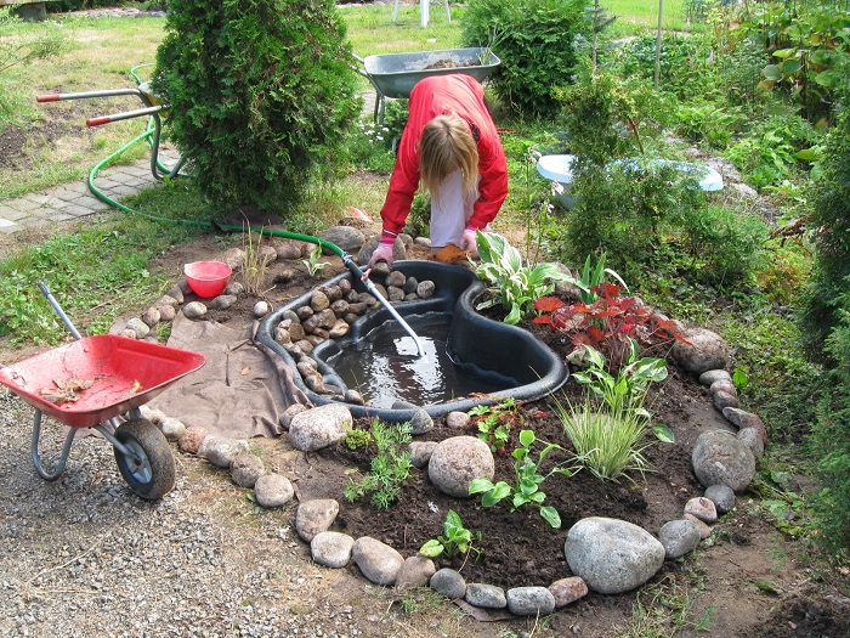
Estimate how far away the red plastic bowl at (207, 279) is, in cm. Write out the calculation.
Edges: (183, 273), (231, 273)
True size ≈ 27.5 cm
Size in pixels = 231 - 183 = 48 px
Focal length ≈ 830 px
Depth = focal length · true size / size in pixels = 830 · 27.5 / 48 = 475.5 cm
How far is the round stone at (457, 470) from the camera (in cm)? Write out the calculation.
Edges: (427, 466), (494, 466)
True size ≈ 26.3 cm
Size in pixels = 494 - 427 = 67 px
Depth = focal length · true size / size in pixels = 830 · 26.3 / 67 = 325.8 cm
